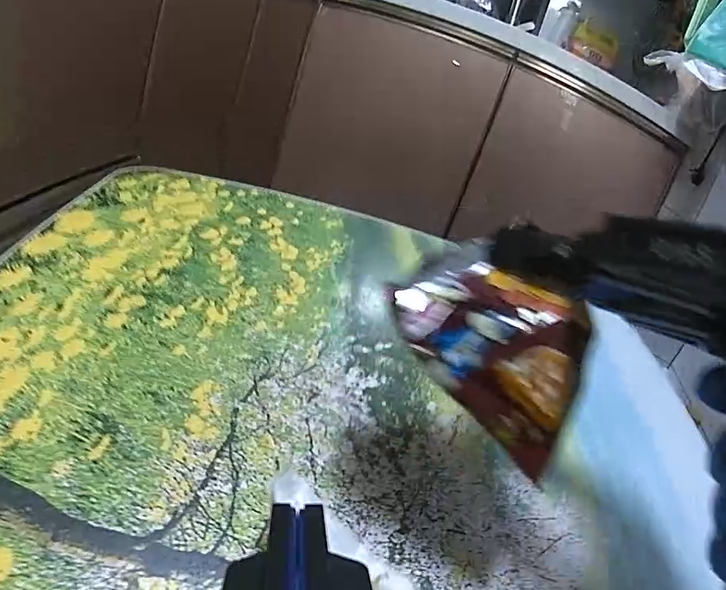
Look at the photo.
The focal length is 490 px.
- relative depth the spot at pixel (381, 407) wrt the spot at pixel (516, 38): -69.0cm
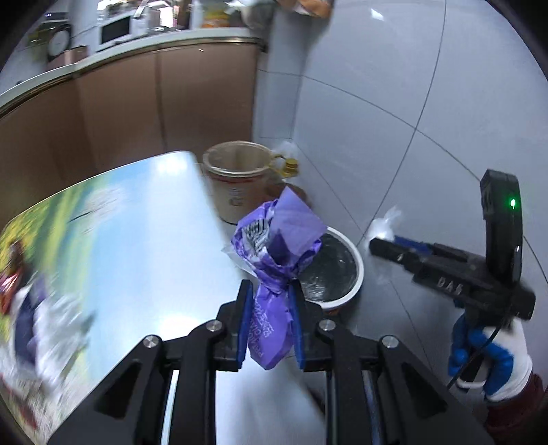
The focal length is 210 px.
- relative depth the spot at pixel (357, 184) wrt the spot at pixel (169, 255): 28.1cm
